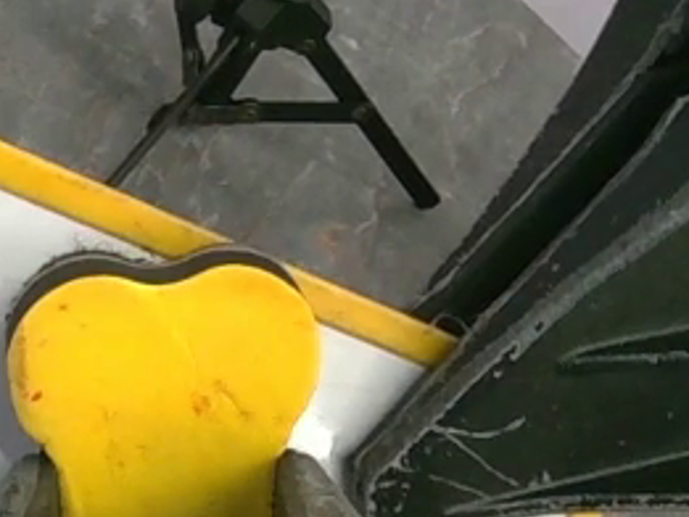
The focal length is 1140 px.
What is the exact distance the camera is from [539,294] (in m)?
0.16

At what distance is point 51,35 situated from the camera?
42.0 centimetres

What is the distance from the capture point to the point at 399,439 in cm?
16.0

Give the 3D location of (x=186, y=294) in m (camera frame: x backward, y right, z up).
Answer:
(-0.133, -0.019, -0.004)

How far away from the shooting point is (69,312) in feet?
0.43

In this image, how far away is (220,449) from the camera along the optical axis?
13.6cm

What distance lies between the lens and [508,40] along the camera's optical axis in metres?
0.60

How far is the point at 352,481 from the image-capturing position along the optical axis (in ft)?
0.53

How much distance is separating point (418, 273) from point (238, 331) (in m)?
0.33

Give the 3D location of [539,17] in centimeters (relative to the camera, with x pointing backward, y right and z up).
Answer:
(-63.8, 10.0, 12.7)

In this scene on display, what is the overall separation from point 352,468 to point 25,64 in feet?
0.93

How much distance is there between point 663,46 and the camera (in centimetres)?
16.6

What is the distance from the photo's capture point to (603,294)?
0.16 meters

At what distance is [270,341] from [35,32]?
0.31 meters

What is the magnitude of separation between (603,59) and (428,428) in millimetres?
60

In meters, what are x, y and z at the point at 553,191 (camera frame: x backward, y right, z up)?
(-0.170, 0.029, 0.009)
